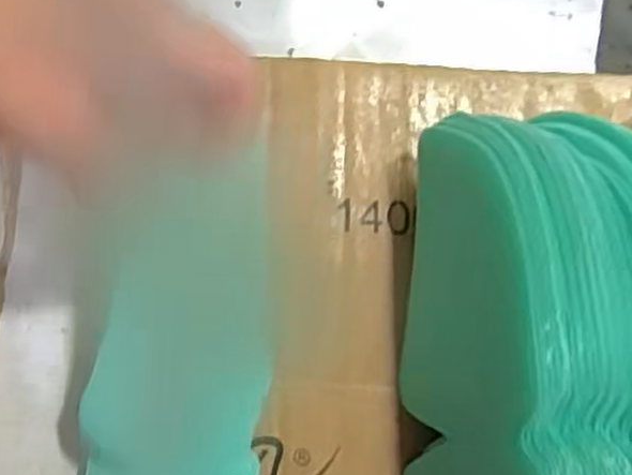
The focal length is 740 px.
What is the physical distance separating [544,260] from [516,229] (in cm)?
1.3

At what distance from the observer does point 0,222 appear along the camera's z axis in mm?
291

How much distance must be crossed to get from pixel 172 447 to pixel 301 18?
0.647ft

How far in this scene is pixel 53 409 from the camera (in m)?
0.28

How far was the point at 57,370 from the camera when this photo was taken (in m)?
0.29

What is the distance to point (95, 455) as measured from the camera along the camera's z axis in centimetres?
27.3

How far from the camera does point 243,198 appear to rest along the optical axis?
0.958 ft

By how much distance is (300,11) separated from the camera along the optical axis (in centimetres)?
34.4

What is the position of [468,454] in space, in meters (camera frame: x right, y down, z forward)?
(0.052, 0.077, 0.277)

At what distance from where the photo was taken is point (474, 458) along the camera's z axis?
27.6 cm

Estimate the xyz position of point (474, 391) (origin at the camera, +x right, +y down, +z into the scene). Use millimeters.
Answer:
(54, 55, 280)

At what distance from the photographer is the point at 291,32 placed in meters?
0.34

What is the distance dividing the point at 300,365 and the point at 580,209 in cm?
11.6

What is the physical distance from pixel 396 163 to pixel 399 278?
5.0 cm

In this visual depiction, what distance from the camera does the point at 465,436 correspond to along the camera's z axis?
28.0cm

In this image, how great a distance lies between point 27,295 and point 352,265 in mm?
135

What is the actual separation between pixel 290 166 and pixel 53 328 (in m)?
0.12

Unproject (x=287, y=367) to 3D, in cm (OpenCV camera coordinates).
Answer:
(-1.3, 5.2, 29.9)
